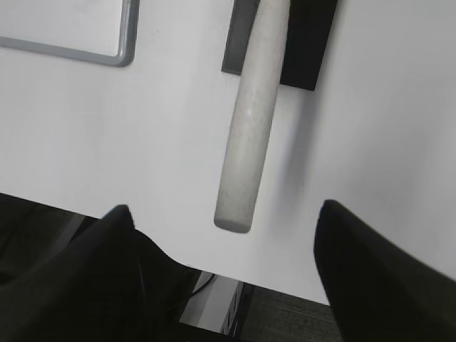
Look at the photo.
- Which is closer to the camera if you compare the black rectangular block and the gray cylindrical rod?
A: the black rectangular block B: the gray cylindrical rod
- B: the gray cylindrical rod
